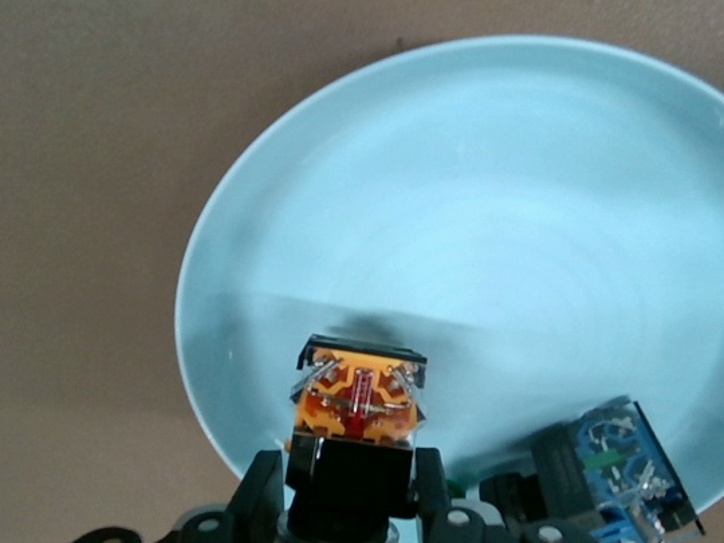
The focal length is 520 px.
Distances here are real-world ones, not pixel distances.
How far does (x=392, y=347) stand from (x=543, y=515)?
0.242 ft

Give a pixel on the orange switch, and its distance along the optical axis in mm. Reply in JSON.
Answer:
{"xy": [357, 405], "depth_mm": 146}

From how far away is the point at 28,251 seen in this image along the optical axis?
170 millimetres

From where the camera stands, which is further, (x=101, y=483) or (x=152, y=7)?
(x=101, y=483)

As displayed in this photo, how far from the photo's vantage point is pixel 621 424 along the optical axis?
166 mm

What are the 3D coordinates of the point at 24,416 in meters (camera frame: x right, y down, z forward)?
(-0.131, 0.056, 0.205)

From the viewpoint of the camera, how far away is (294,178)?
0.478 feet

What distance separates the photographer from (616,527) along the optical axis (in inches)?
5.92

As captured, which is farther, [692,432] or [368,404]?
[692,432]

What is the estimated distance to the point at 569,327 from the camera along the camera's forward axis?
0.162m

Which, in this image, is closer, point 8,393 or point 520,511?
point 520,511

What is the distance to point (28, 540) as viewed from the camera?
0.790 ft

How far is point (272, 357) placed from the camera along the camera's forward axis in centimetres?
17.6

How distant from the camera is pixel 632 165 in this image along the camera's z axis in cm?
13.6

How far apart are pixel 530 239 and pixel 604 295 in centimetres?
3.0

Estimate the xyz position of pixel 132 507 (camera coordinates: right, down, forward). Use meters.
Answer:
(-0.099, 0.101, 0.223)

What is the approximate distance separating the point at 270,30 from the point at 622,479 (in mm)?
163

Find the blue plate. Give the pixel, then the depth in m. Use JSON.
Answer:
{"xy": [512, 236], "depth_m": 0.150}

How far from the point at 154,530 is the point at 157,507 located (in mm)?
16
